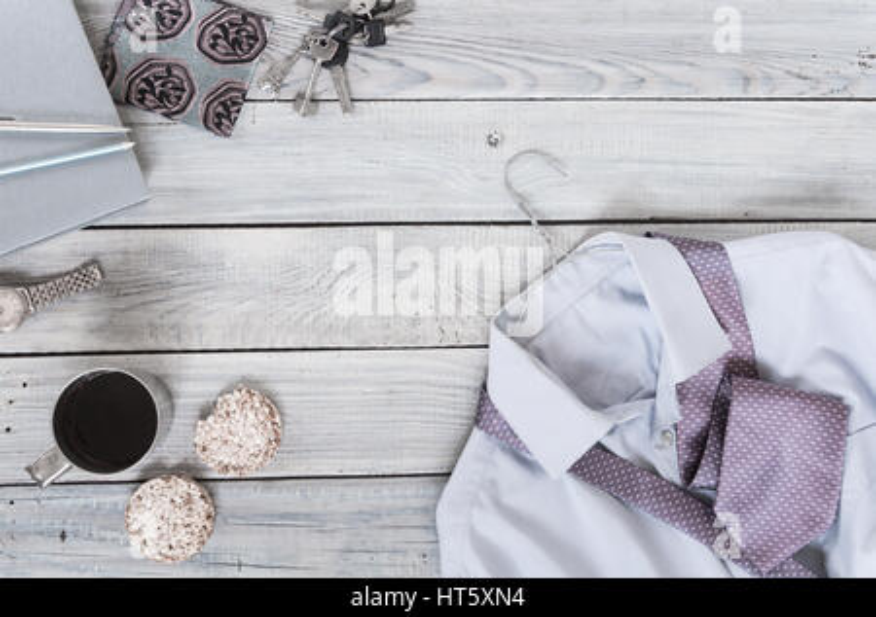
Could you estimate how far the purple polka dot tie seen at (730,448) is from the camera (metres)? Roughly 0.912 metres from the viewpoint.
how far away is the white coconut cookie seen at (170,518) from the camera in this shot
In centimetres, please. The camera is 91.8 centimetres from the white coconut cookie seen at (170,518).
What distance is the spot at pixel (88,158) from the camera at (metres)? That's 0.915 metres.
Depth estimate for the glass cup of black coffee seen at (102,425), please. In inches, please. 35.2 inches or so.
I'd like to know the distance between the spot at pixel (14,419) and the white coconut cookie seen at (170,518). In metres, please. roughly 0.132 metres
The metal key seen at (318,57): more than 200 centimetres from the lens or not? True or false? False.
